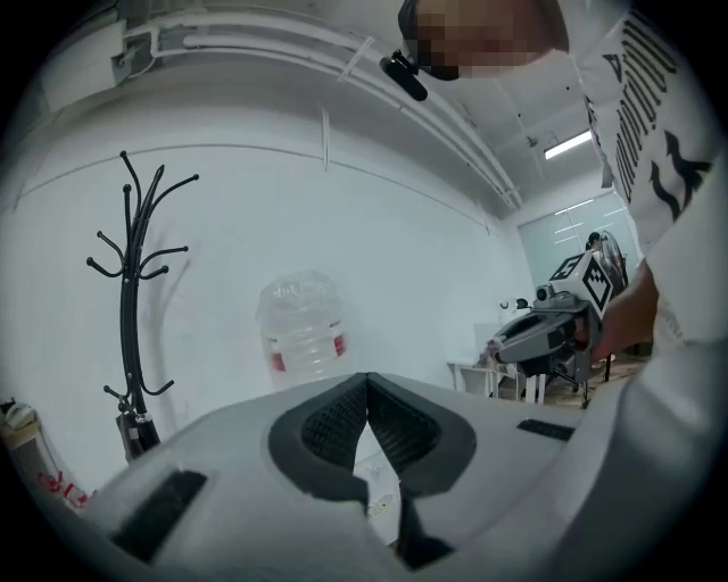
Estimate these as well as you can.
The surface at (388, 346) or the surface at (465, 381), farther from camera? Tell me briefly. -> The more distant is the surface at (465, 381).
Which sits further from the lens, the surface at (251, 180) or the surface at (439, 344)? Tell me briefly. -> Farther: the surface at (439, 344)
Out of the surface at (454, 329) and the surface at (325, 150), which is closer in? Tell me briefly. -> The surface at (325, 150) is nearer the lens.
